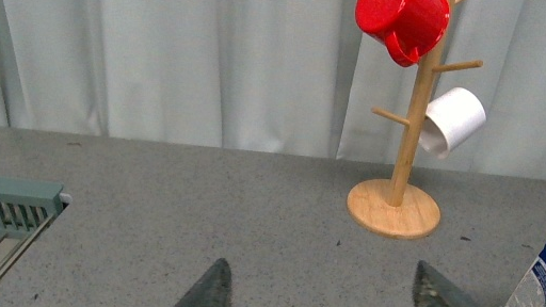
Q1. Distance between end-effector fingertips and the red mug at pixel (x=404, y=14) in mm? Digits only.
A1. 375

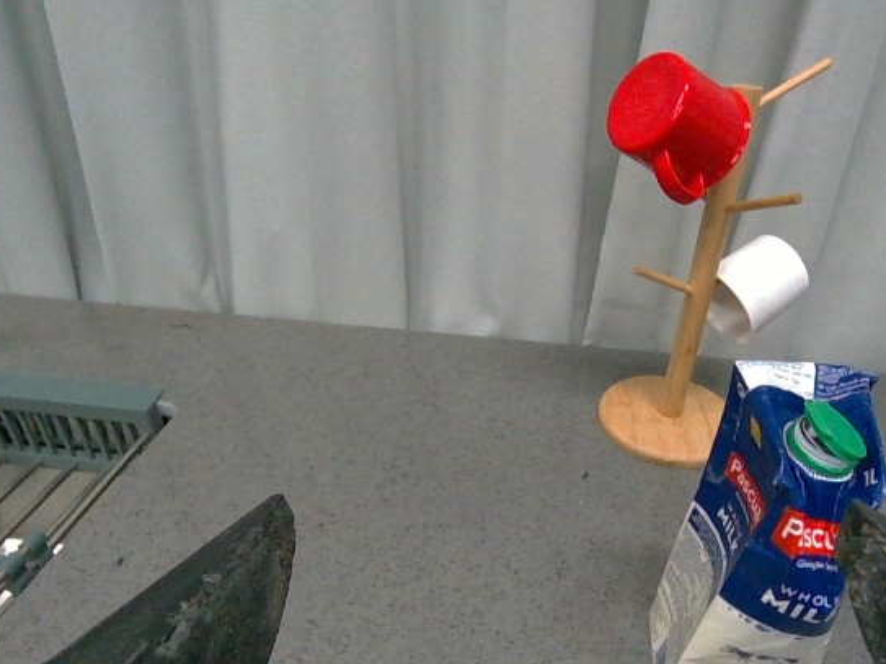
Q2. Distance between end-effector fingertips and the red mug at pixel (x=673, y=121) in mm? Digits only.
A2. 369

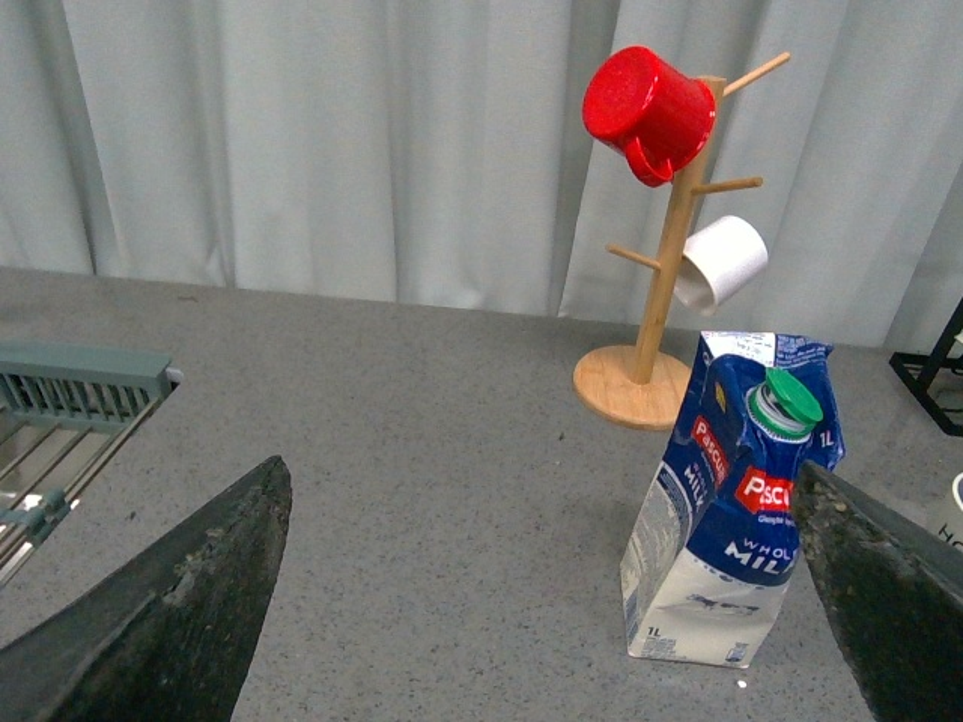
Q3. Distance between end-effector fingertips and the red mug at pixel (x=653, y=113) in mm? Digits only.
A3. 375

